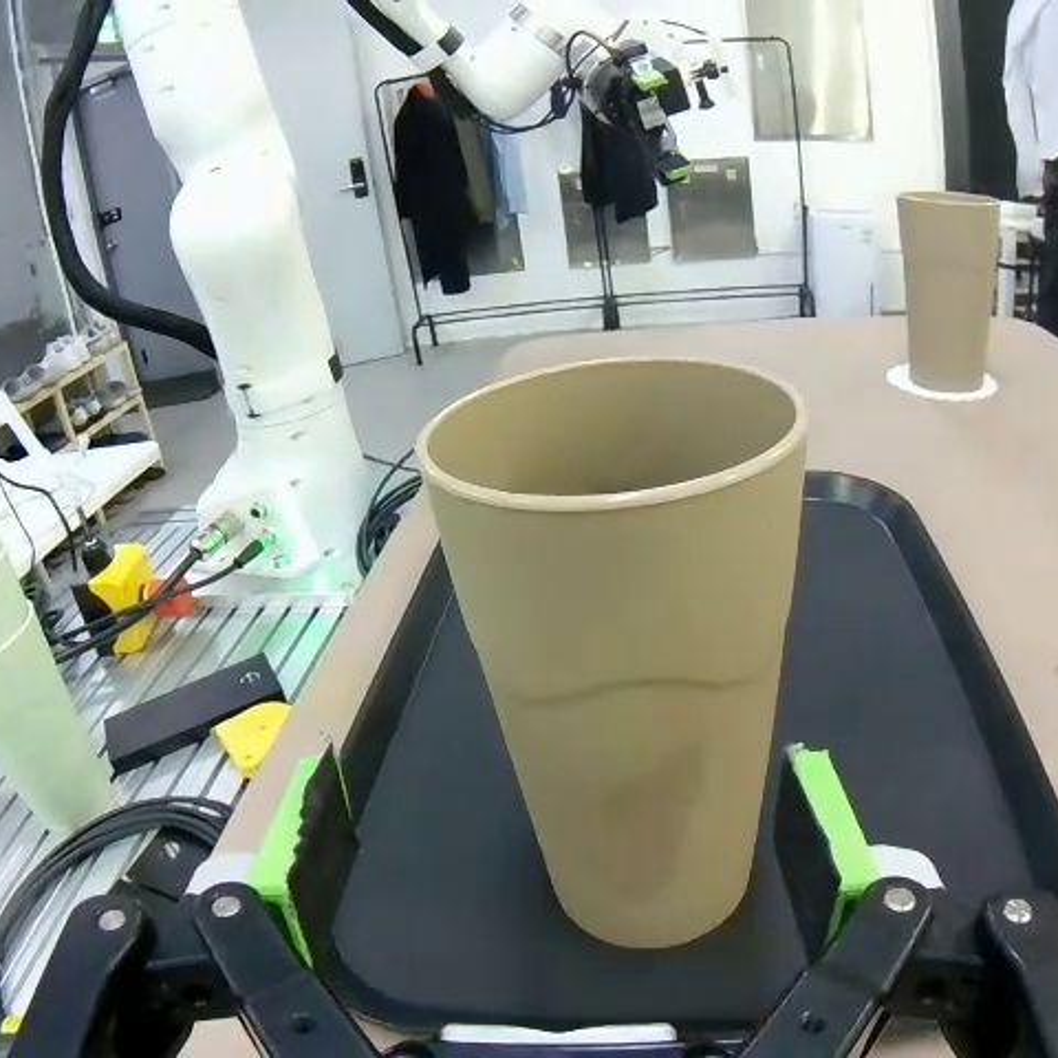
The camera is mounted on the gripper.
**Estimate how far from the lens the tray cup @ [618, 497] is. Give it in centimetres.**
Roughly 14 cm

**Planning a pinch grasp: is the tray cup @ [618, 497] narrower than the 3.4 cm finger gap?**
No

